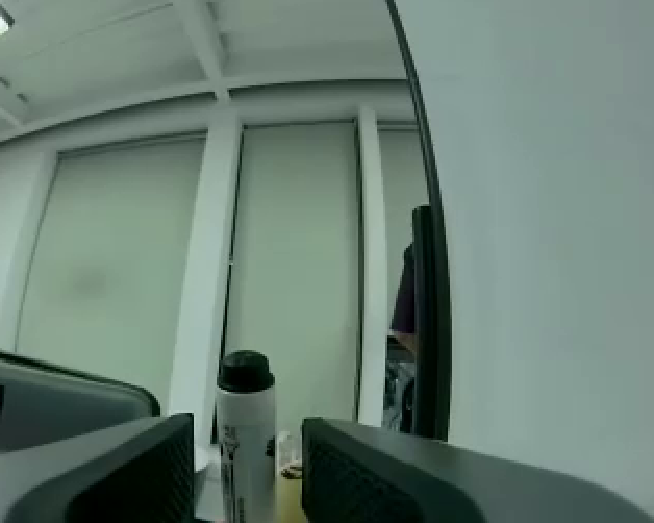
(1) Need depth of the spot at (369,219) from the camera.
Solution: The spot at (369,219) sits about 1.79 m away.
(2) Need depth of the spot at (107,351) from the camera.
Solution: That's 1.65 m.
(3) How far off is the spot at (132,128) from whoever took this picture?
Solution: Around 1.92 m.
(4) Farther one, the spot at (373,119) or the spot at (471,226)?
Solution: The spot at (373,119) is further away.
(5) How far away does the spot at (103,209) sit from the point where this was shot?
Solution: Somewhere near 1.88 m.
